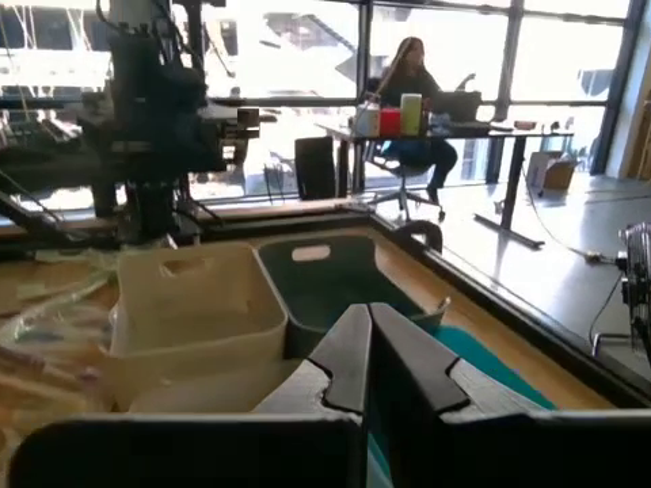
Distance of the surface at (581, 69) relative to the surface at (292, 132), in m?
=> 3.065 m
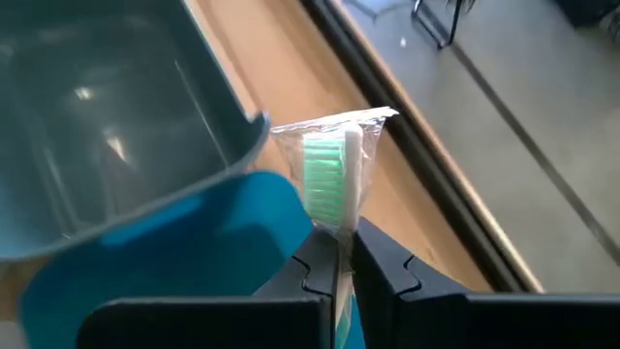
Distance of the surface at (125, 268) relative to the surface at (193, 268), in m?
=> 0.038 m
